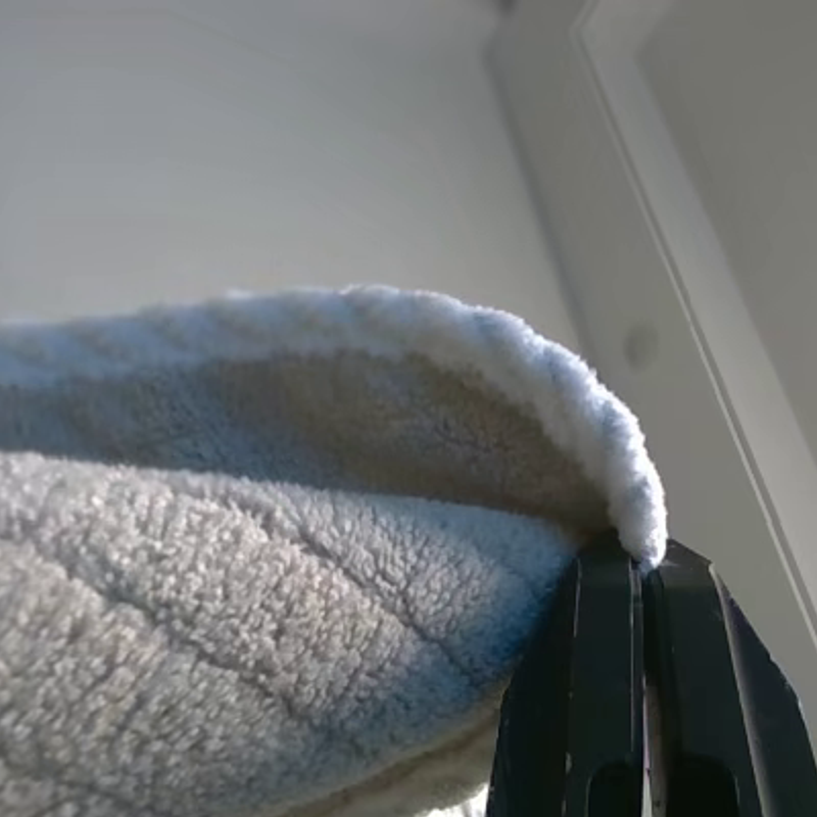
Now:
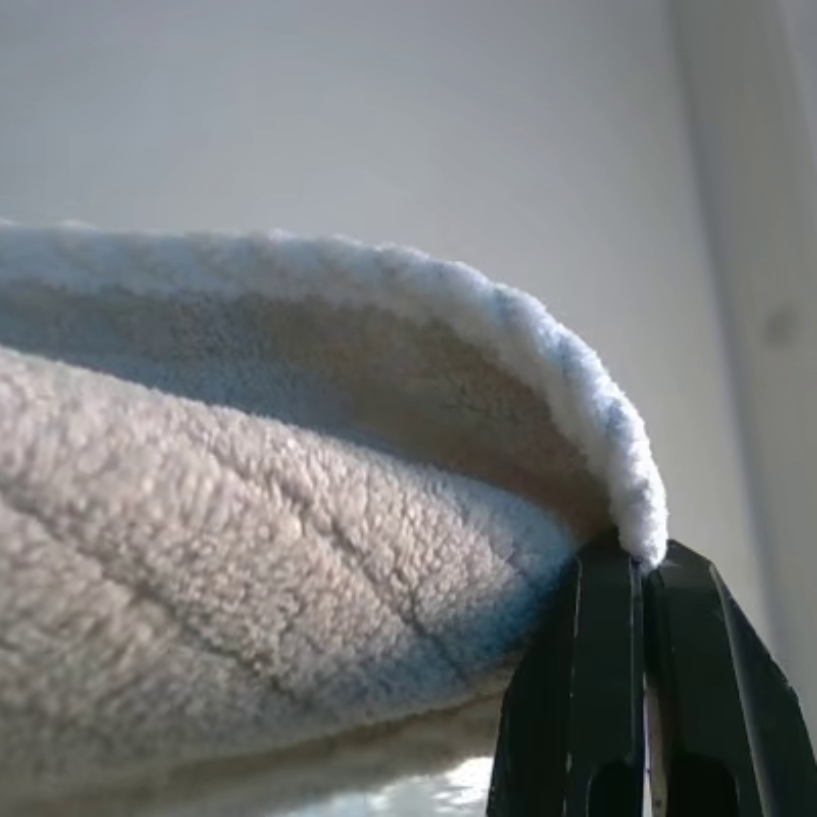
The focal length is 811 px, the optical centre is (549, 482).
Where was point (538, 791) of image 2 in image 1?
on the gripper
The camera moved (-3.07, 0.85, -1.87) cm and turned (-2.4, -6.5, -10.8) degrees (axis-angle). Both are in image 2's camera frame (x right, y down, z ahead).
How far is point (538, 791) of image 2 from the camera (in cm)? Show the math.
Same point in image 1: it moves with the camera, so can't triangulate
Depth by eye ≈ 7.6 cm
